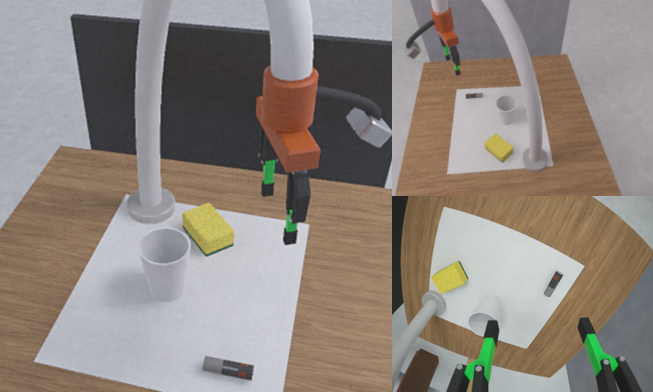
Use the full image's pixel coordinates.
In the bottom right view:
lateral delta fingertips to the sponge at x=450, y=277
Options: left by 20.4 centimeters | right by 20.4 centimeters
left by 20.4 centimeters
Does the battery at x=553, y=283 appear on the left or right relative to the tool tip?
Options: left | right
right
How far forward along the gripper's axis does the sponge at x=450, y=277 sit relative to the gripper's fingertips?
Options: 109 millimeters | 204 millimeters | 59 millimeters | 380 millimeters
204 millimeters
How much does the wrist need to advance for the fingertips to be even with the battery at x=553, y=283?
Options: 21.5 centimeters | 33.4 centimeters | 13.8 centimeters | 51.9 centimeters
21.5 centimeters
